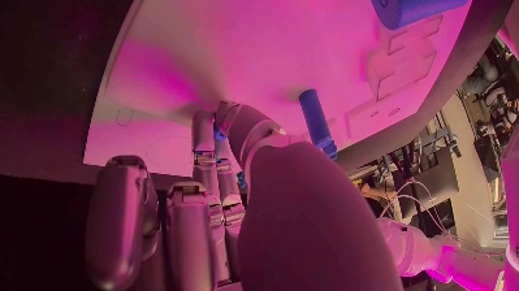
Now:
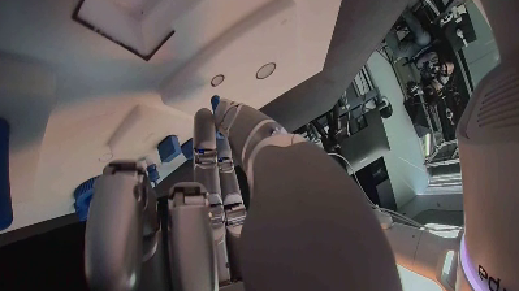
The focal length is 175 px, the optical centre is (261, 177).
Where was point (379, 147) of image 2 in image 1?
[448, 188]
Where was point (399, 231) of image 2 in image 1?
[462, 255]
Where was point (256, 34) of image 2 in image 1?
[400, 94]
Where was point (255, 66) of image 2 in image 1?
[390, 108]
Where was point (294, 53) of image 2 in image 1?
[407, 103]
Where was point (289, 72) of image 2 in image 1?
[400, 112]
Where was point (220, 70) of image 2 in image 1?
[378, 108]
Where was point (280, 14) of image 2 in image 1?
[411, 86]
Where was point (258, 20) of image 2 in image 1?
[403, 87]
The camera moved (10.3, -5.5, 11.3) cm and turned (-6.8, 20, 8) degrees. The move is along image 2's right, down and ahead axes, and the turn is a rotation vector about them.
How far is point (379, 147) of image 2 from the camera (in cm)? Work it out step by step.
Match in image 1: (448, 188)
Lens distortion: too large to triangulate
Depth by eye: about 130.3 cm
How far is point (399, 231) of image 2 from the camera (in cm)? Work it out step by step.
Match in image 1: (462, 255)
Lens distortion: too large to triangulate
Depth by eye: about 36.6 cm
